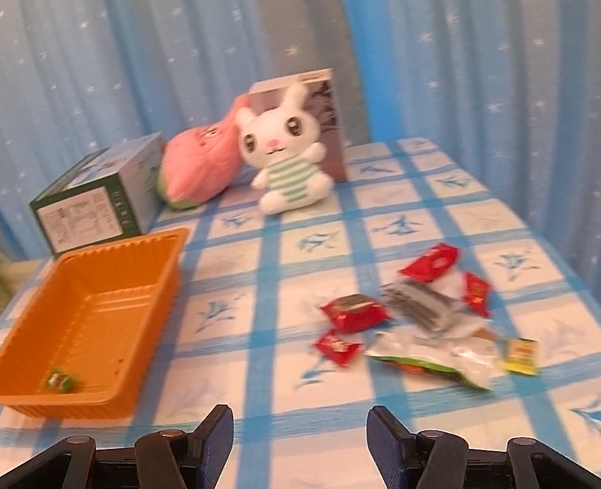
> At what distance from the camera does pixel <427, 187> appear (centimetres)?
around 64.5 centimetres
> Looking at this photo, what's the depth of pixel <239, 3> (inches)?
around 32.2 inches
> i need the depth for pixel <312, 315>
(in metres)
around 0.443 metres
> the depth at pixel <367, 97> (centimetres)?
around 87.0 centimetres
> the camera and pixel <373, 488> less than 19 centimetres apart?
nope
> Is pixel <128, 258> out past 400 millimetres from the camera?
yep
